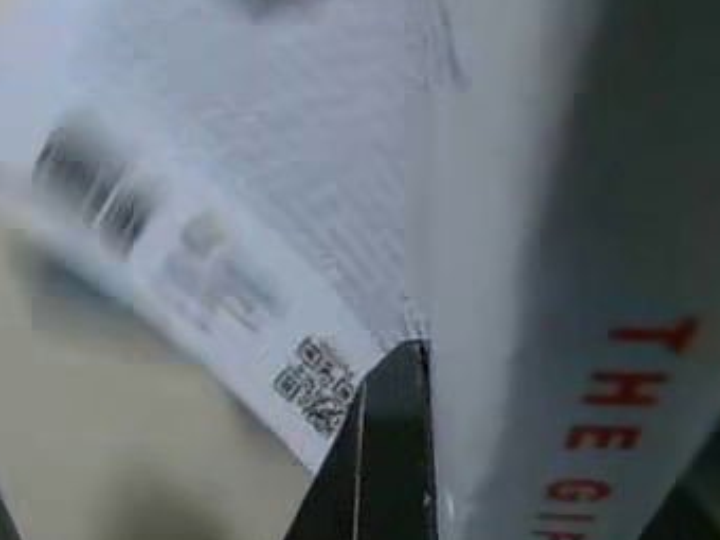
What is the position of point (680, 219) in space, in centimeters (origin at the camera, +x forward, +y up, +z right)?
(4.4, 0.3, 1.7)

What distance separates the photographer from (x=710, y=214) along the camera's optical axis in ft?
0.144

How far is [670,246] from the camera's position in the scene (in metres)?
0.045

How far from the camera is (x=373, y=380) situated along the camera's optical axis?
85 millimetres

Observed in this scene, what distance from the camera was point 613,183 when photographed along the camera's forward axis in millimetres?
44

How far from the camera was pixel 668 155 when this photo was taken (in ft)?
0.143

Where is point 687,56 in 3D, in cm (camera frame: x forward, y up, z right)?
(4.2, 1.1, 1.6)

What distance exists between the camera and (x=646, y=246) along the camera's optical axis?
4.5 centimetres

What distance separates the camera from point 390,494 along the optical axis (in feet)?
0.238

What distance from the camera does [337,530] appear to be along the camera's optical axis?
0.070 metres

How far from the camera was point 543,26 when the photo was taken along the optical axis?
44 millimetres
